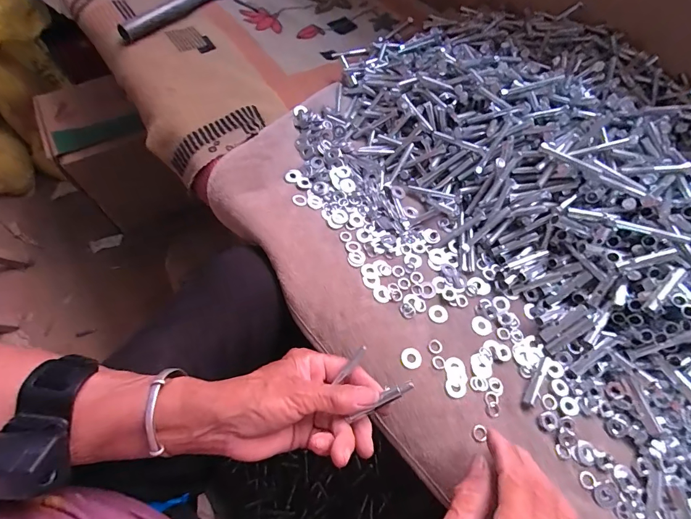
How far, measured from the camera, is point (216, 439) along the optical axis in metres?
0.27

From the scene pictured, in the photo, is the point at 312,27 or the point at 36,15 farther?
the point at 36,15

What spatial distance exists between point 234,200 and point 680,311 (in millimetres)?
403

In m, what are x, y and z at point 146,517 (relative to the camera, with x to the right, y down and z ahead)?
(-0.153, 0.198, 0.290)

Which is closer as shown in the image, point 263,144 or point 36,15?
point 263,144

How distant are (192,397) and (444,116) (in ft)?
1.19

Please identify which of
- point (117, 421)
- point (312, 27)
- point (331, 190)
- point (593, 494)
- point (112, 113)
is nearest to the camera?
point (117, 421)

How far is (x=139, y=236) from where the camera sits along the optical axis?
92.3cm

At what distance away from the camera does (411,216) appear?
0.40m

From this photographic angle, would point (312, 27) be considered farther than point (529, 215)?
Yes

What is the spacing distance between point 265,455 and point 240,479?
46.8 centimetres

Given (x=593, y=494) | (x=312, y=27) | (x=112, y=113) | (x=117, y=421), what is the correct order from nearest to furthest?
(x=117, y=421) → (x=593, y=494) → (x=312, y=27) → (x=112, y=113)

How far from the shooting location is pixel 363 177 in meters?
0.42

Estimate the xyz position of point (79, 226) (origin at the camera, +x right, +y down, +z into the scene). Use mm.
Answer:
(-631, -77, 890)

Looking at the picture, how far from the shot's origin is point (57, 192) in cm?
91.6

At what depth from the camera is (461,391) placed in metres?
0.32

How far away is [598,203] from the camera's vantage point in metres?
0.35

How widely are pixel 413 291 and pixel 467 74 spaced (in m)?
0.24

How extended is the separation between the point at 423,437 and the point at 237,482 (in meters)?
0.50

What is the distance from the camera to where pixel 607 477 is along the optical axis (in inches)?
11.77

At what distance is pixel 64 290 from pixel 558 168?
0.99 metres

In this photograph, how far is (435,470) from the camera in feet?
0.99

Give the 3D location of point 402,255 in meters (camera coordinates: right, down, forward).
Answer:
(0.056, -0.004, 0.382)
